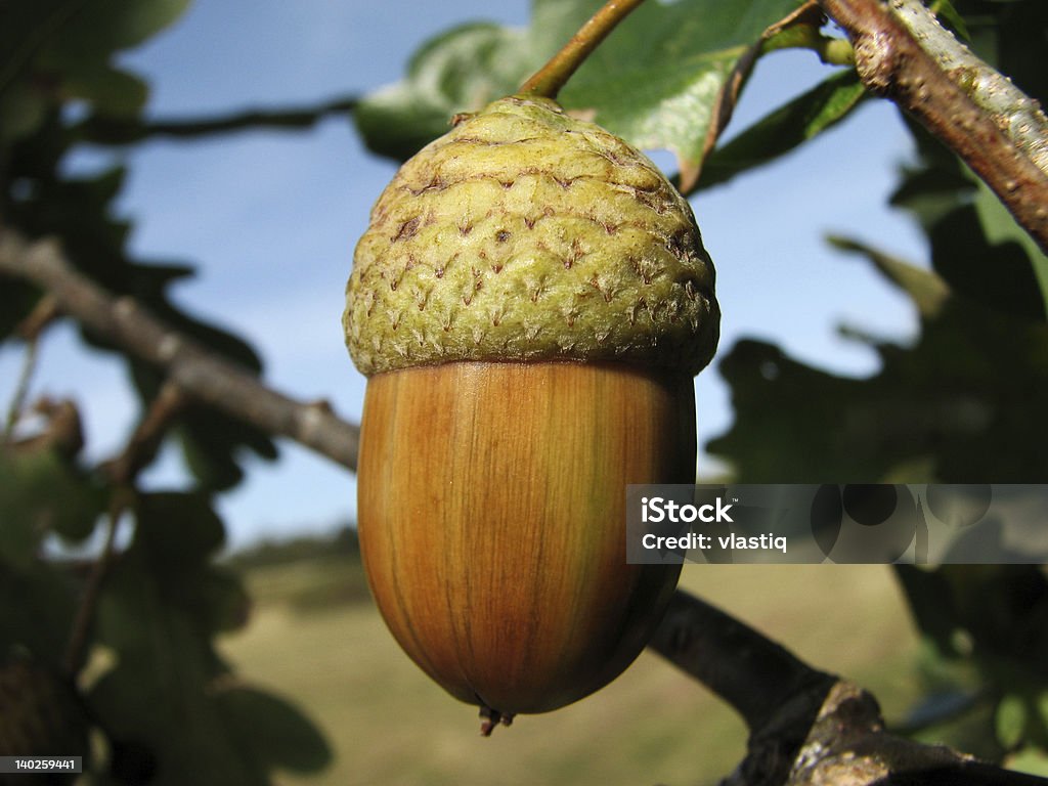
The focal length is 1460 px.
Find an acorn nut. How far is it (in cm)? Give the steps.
Pixel: (521, 400)
Edges: (506, 721), (541, 101)
Apparent span = sqrt((541 - 506)^2 + (721 - 101)^2) = 621 px
True span: about 3.3 cm
Distance from the camera = focal length * true span / apparent span = 1460 * 3.3 / 621 = 7.8 cm
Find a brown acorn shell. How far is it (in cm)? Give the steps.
Pixel: (519, 519)
Edges: (490, 707), (540, 361)
Apparent span = sqrt((540 - 490)^2 + (707 - 361)^2) = 350 px
True span: about 1.9 cm
Distance from the camera = focal length * true span / apparent span = 1460 * 1.9 / 350 = 7.9 cm
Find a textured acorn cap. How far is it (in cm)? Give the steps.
Pixel: (531, 251)
Edges: (355, 254), (707, 257)
Apparent span = sqrt((707 - 355)^2 + (257 - 254)^2) = 352 px
True span: about 1.9 cm
Distance from the camera = focal length * true span / apparent span = 1460 * 1.9 / 352 = 7.9 cm
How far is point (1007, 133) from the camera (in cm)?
7.1
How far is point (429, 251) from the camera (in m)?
0.08
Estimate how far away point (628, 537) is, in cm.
7.7
